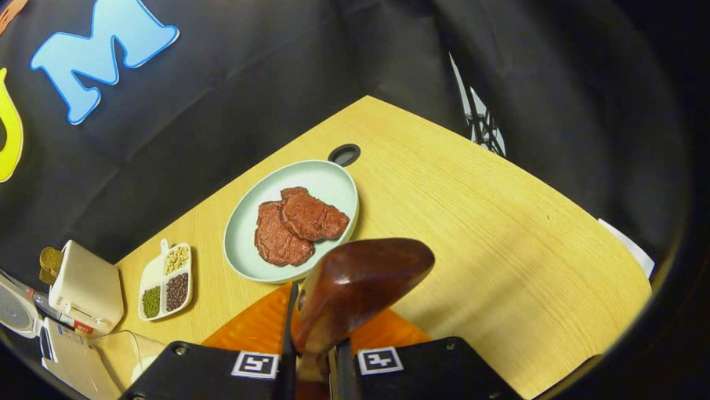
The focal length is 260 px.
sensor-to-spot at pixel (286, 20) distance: 0.402m
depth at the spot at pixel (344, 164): 0.361m
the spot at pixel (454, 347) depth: 0.075m
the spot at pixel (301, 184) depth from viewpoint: 0.345m
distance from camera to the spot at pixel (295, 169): 0.354m
